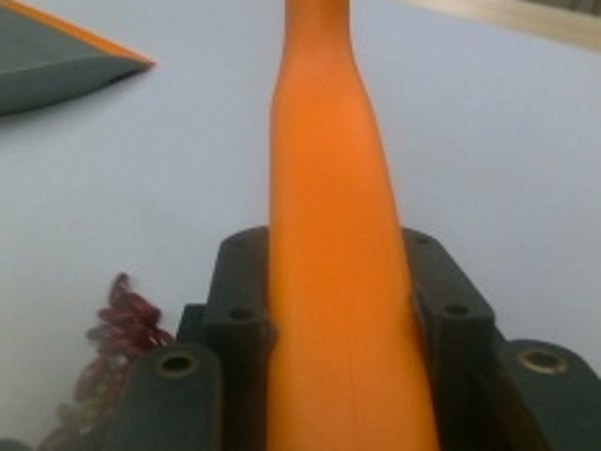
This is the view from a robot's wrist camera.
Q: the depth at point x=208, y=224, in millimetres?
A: Approx. 232 mm
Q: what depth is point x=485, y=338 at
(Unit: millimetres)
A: Approx. 75 mm
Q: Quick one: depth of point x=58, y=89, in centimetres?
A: Approx. 30.2 cm
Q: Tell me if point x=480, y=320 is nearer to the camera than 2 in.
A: No
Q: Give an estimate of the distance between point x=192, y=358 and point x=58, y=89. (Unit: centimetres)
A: Approx. 27.5 cm
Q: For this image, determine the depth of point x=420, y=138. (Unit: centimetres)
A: Approx. 27.5 cm
